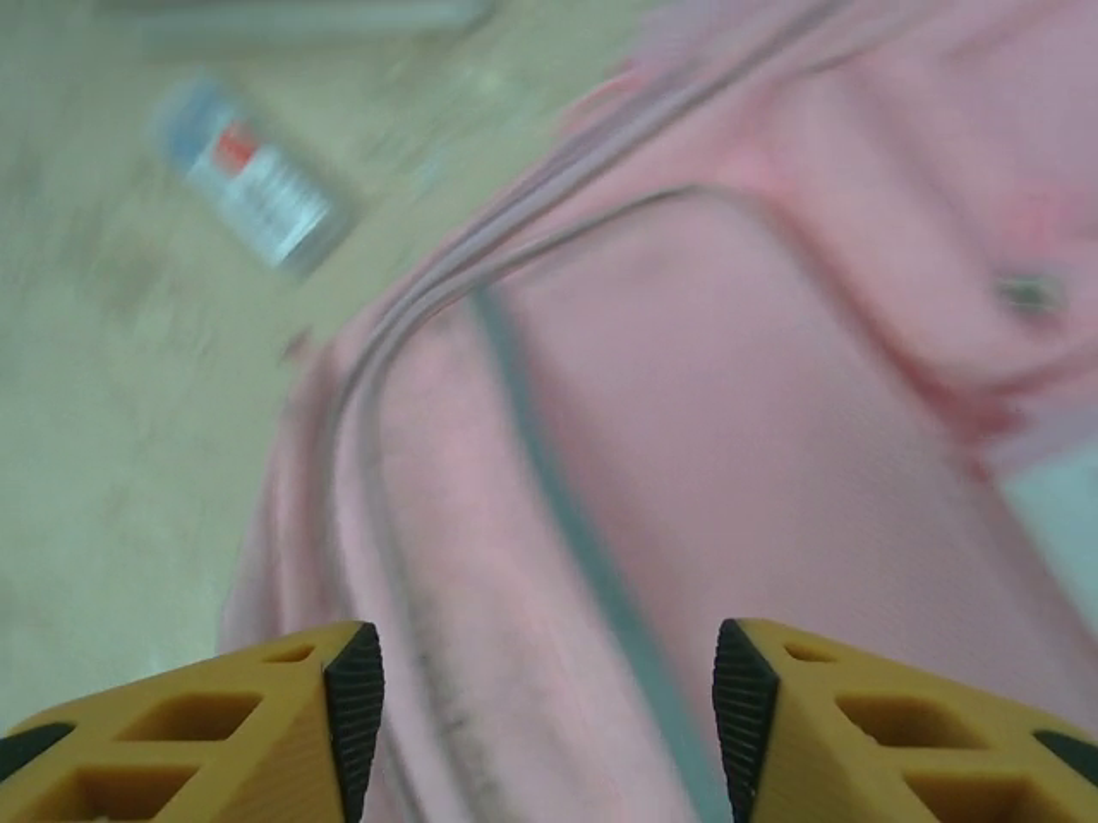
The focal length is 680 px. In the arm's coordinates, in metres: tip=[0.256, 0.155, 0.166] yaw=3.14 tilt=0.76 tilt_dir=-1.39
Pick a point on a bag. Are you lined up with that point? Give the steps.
Bag: pixel (757, 360)
Where the gripper would land if lowered straight down: (629, 620)
Offset right in the picture ≈ 0.044 m
Offset up in the picture ≈ 0.076 m
Picture right, in the arm's axes = (cos(yaw), sin(yaw)) = (cos(3.14), sin(3.14)) = (-1.000, 0.002)
Picture up, in the arm's axes = (-sin(yaw), cos(yaw)) = (-0.002, -1.000)
Move = offset right × picture right + offset up × picture up = 0.044 × (-1.000, 0.002) + 0.076 × (-0.002, -1.000) = (-0.044, -0.076) m
Target = tip + move = (0.256, 0.155) + (-0.044, -0.076) = (0.212, 0.079) m
Length of the move = √((-0.044)² + (-0.076)²) = 0.088 m
Lined up (within 0.02 m)? 0.088 ≥ 0.02, so no
